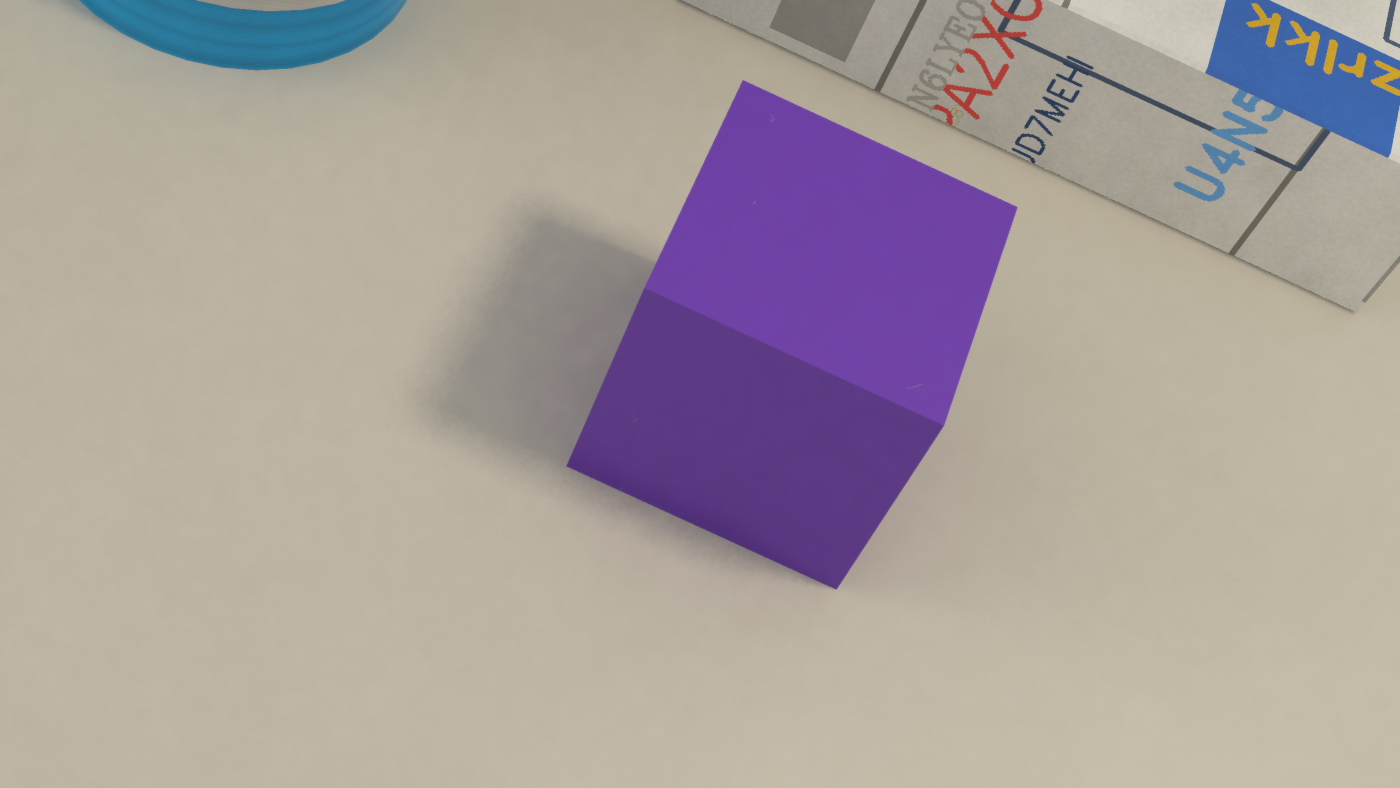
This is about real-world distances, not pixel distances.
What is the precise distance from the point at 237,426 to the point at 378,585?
0.035 metres

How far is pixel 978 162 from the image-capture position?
442mm

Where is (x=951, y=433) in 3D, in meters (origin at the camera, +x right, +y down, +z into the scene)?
(0.044, 0.007, 0.401)

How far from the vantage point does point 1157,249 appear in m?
0.442

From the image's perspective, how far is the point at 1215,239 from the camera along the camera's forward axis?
0.444 metres

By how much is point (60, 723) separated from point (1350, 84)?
0.254 m

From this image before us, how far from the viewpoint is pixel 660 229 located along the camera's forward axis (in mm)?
409

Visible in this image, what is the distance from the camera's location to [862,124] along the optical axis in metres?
0.439

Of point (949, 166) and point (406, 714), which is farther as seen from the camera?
point (949, 166)

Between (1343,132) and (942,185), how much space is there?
0.307ft

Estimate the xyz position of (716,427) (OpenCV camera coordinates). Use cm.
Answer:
(0.3, 0.5, 35.5)

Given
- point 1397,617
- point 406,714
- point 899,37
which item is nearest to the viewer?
point 406,714

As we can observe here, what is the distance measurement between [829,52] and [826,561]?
0.378 feet

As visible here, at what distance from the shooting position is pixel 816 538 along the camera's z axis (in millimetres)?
367

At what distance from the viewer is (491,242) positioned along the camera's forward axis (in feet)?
1.301

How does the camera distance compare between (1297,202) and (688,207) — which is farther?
(1297,202)

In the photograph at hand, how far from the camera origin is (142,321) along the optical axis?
367mm

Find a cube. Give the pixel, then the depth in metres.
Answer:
(796, 337), 0.340 metres
